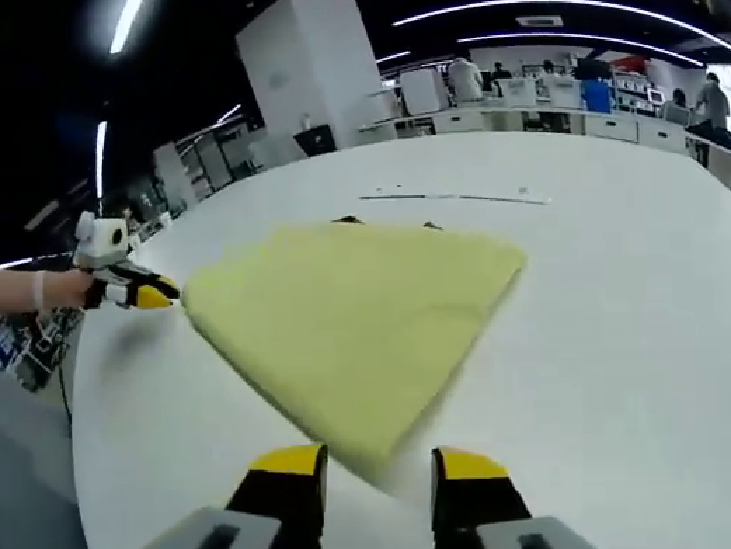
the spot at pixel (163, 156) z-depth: 4.426m.
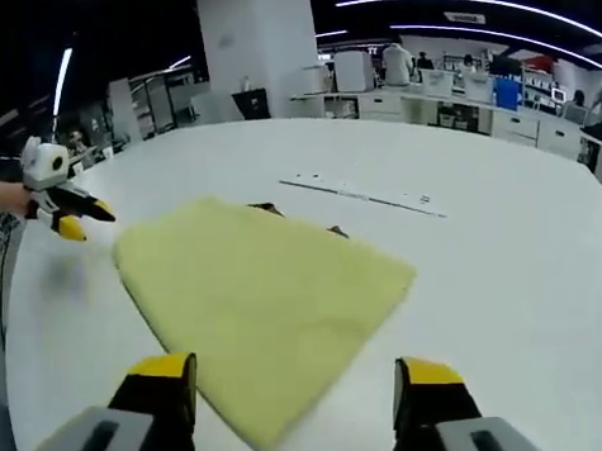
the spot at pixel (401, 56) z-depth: 3.254m.
